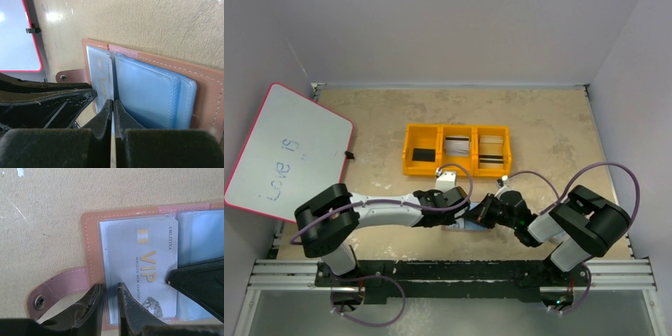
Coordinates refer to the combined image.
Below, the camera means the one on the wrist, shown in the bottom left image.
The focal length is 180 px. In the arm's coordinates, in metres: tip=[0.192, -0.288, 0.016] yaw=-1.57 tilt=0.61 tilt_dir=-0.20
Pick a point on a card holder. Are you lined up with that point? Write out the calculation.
Card holder: pixel (91, 246)
Where the gripper would land if lowered vertically: (109, 284)
Error right in the picture ≈ -0.015 m
Error up in the picture ≈ 0.032 m
Picture right, in the arm's axes = (cos(yaw), sin(yaw)) = (cos(-1.57), sin(-1.57)) = (0.001, -1.000)
Picture up, in the arm's axes = (-sin(yaw), cos(yaw)) = (1.000, 0.001)
Move = error right * picture right + error up * picture up = -0.015 * (0.001, -1.000) + 0.032 * (1.000, 0.001) = (0.032, 0.015) m
New position = tip + move = (0.192, -0.288) + (0.032, 0.015) = (0.224, -0.273) m
Length of the move = sqrt(0.032^2 + 0.015^2) = 0.035 m
Lined up (within 0.02 m)? 0.035 >= 0.02, so no
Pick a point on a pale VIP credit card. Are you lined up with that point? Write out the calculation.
Pale VIP credit card: pixel (150, 259)
Where the gripper would land if lowered vertically: (109, 284)
Error right in the picture ≈ 0.032 m
Error up in the picture ≈ 0.022 m
Picture right, in the arm's axes = (cos(yaw), sin(yaw)) = (cos(-1.57), sin(-1.57)) = (0.001, -1.000)
Picture up, in the arm's axes = (-sin(yaw), cos(yaw)) = (1.000, 0.001)
Move = error right * picture right + error up * picture up = 0.032 * (0.001, -1.000) + 0.022 * (1.000, 0.001) = (0.022, -0.032) m
New position = tip + move = (0.192, -0.288) + (0.022, -0.032) = (0.214, -0.320) m
Length of the move = sqrt(0.022^2 + (-0.032)^2) = 0.039 m
Lined up (within 0.02 m)? 0.039 >= 0.02, so no
